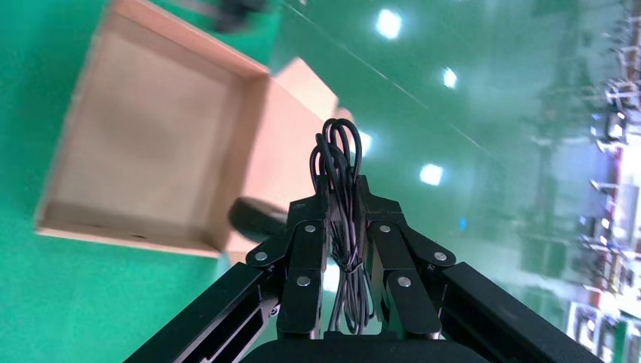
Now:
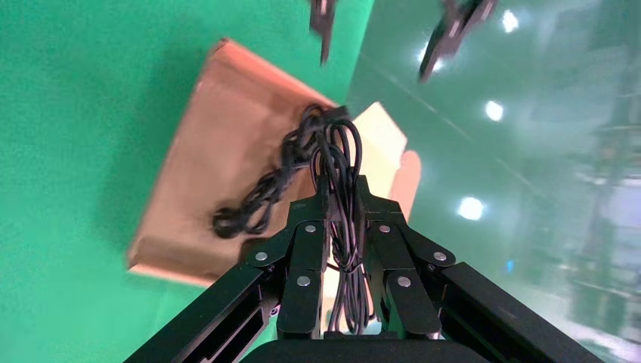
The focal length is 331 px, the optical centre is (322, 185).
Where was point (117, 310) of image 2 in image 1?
[28, 276]
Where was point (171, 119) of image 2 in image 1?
[69, 75]
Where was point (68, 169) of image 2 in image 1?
out of view
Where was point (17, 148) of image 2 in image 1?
out of view
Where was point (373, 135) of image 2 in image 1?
[298, 93]
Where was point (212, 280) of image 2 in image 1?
[131, 239]
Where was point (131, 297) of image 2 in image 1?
[43, 262]
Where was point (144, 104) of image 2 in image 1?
[34, 59]
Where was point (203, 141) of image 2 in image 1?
[111, 99]
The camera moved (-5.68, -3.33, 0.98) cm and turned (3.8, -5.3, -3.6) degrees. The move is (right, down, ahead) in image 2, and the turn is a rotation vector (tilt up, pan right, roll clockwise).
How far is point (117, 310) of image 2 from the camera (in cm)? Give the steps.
Same point in image 1: (28, 276)
Lens distortion: small
Corrected for the turn = (28, 276) rotated by (-3.8, 5.3, 3.6) degrees = (69, 276)
Parallax in x = 69 − 117 = -48 px
Pixels from centre = 69 − 322 = -253 px
Depth = (focal length × move right − pixels from centre × move ahead) / parallax = (331 × (-5.68) − (-253) × 0.98) / (-48) = (-1880.08 − (-247.94)) / (-48) = -1632.14 / (-48) = 34.0 cm
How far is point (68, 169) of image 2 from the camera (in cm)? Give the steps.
Same point in image 1: out of view, so can't triangulate
Depth by eye ≈ 30.2 cm
